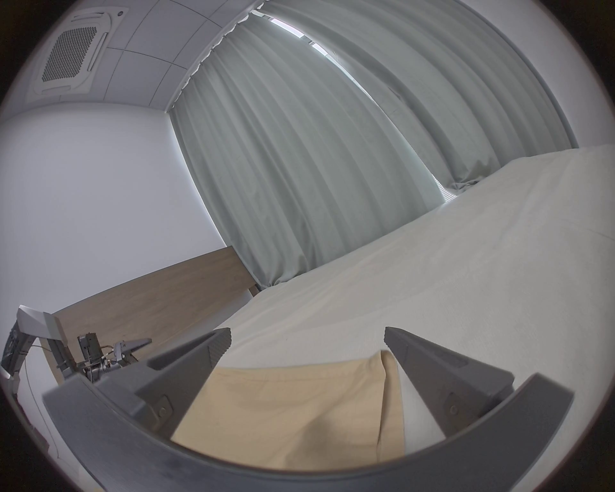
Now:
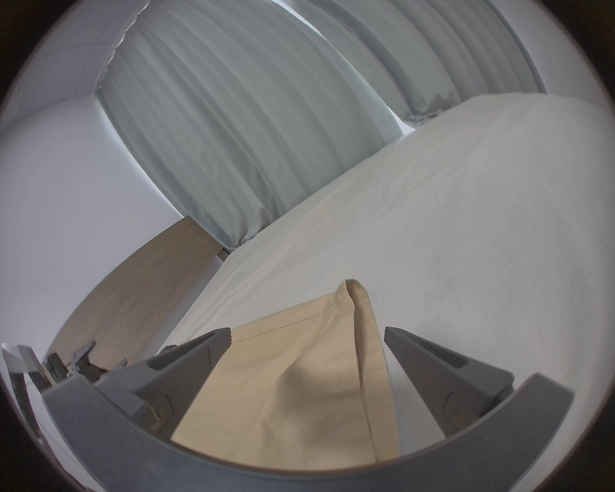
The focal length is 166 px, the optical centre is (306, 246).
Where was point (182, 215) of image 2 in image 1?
[225, 244]
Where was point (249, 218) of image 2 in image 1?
[287, 262]
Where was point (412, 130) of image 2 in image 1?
[453, 197]
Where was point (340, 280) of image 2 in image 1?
[374, 348]
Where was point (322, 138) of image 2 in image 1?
[368, 199]
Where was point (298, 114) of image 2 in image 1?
[348, 174]
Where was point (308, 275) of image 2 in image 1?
[343, 336]
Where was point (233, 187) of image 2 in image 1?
[278, 230]
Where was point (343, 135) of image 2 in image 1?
[388, 199]
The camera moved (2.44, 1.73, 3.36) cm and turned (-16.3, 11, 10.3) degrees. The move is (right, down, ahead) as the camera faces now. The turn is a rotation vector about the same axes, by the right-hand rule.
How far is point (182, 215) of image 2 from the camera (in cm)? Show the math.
In image 1: (225, 244)
Lens distortion: too large to triangulate
Depth by eye ≈ 113.3 cm
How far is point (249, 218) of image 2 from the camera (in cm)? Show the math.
In image 1: (287, 262)
Lens distortion: small
With the camera's turn undone = (287, 262) rotated by (16.3, -11, -10.3) degrees = (252, 220)
Parallax in x = 252 − 249 = 3 px, too small to triangulate
Depth by eye ≈ 110.8 cm
